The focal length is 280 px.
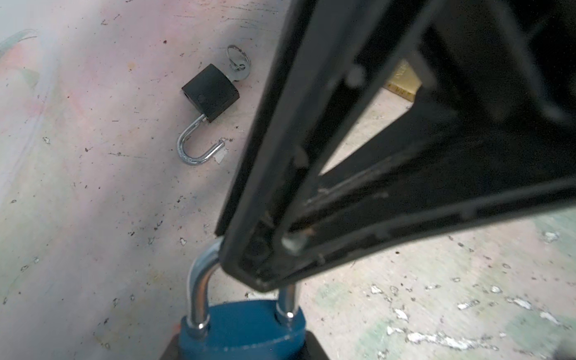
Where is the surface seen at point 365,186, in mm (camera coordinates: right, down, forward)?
(17, 2, 70)

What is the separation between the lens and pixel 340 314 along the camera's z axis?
16.2 centimetres

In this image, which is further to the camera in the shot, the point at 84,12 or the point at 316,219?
the point at 84,12

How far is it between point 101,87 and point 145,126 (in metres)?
0.06

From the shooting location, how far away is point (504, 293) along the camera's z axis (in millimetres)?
171

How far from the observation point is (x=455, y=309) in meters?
0.17

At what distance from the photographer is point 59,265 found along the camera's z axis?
0.16m

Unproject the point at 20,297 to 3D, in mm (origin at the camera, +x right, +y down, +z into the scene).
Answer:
(-175, 72, 153)

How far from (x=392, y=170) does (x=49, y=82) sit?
0.884ft

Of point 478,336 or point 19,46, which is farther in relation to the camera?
point 19,46

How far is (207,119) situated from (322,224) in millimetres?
154

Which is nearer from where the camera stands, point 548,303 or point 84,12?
point 548,303

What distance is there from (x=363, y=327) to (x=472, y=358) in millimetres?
54

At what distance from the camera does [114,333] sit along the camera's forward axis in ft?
0.49

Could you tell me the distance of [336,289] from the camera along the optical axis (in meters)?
0.17

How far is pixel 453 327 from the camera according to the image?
0.16 meters

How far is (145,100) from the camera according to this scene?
0.20 metres

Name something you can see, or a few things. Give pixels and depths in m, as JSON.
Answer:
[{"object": "black lock", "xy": [210, 92], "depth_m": 0.190}, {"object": "blue lock", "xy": [243, 326], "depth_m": 0.083}, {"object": "table", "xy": [26, 169], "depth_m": 0.179}]
